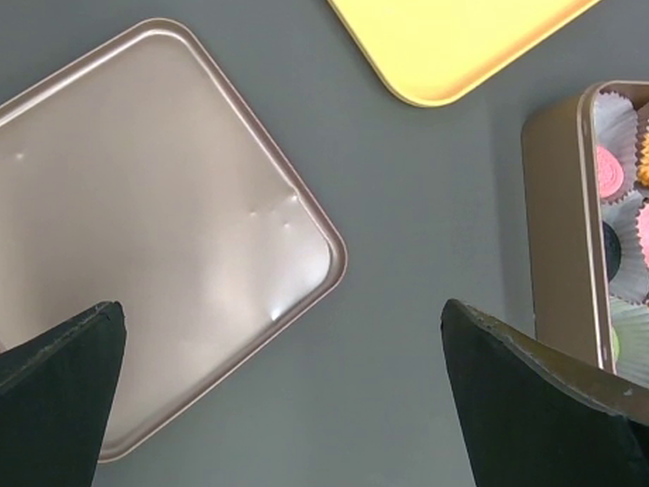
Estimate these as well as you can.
> Do you disagree or agree: the gripper isn't to the left of the tan square lid in the wrist camera image.
Agree.
> Gust hitting the tan square lid on its outward-facing side: would it move left or right in the photo?
Right.
> If this photo were printed on thin paper, held up to a light and viewed from the back, on which side would the square tin @ (556, 243) be: right or left?
Left.
